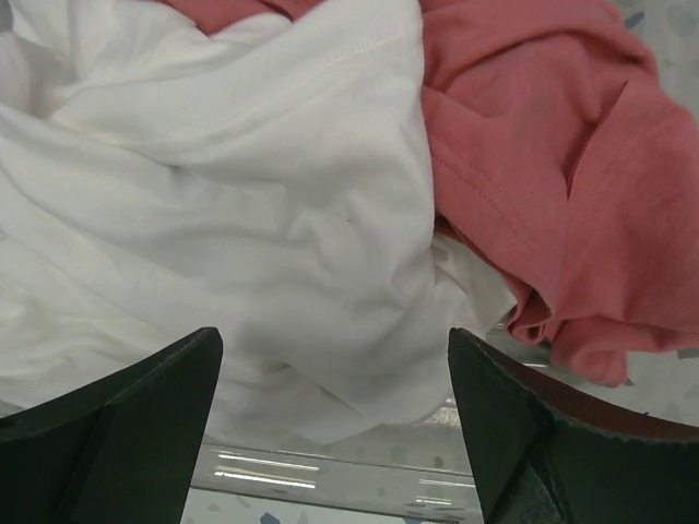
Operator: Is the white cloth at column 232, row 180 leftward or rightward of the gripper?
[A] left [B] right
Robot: [A]
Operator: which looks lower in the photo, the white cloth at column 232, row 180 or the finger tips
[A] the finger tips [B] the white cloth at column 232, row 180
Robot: [A]
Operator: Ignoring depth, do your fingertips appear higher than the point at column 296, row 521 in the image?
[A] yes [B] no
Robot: [A]
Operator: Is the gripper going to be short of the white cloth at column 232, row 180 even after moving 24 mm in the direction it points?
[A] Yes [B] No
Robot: [A]
